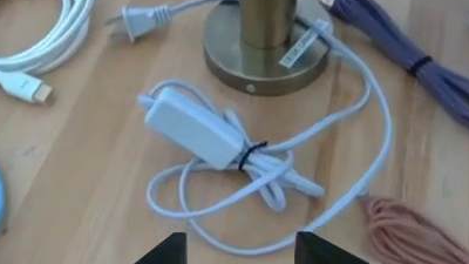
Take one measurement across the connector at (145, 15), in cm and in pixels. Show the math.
Real size ≈ 4.5 cm
Edge pixels: (117, 31), (165, 5)
Size in the image = √((165 − 117)² + (31 − 5)²) = 55 px
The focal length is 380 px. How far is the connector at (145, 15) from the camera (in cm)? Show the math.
Distance from the camera = focal length × real size / size in the image = 380 × 4.5 / 55 = 31.1 cm
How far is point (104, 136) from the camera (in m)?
0.278
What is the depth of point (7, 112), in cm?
29.9
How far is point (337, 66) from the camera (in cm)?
28.5
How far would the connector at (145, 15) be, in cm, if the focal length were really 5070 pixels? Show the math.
Distance from the camera = focal length × real size / size in the image = 5070 × 4.5 / 55 = 414.8 cm
